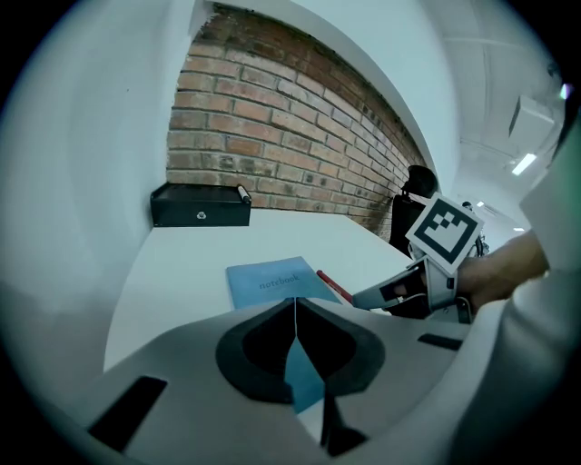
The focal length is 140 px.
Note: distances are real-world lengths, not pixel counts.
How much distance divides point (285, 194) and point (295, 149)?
17.7 centimetres

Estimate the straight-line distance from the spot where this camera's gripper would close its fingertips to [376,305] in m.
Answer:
0.118

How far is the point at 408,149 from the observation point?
0.801 meters

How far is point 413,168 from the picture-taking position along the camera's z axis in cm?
68.1

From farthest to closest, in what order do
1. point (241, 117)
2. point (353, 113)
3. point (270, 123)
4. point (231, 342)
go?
point (353, 113) → point (270, 123) → point (241, 117) → point (231, 342)

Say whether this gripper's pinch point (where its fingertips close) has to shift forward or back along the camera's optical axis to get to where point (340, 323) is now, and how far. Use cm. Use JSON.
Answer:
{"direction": "back", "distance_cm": 5.0}

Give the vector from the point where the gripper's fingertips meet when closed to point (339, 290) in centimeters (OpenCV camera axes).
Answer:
(7.1, 4.8, 10.8)

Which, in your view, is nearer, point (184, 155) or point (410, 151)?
point (184, 155)

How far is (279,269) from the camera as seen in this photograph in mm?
242

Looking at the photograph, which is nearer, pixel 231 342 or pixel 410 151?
pixel 231 342

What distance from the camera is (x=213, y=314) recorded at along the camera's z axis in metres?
0.146

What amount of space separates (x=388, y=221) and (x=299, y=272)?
4.144 feet

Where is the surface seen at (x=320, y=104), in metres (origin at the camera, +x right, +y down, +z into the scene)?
(0.107, -0.479, 0.406)

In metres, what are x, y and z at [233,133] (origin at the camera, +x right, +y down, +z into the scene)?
(-0.178, -0.296, 0.344)

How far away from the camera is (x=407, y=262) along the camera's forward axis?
42.6 centimetres

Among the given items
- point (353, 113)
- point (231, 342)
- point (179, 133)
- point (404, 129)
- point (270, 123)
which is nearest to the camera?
point (231, 342)

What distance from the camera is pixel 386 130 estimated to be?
606 millimetres

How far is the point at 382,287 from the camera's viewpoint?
146mm

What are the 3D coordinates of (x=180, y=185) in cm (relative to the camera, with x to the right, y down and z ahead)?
(-32.8, -13.2, 32.4)

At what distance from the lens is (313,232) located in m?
0.438

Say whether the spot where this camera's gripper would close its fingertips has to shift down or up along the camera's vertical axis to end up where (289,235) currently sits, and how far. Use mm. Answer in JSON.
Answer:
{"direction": "up", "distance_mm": 41}

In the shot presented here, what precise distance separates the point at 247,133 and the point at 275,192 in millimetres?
230

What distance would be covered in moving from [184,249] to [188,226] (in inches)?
3.42

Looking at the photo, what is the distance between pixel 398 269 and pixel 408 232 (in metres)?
0.336

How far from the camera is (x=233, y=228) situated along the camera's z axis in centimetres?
33.9

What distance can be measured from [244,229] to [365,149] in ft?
2.324
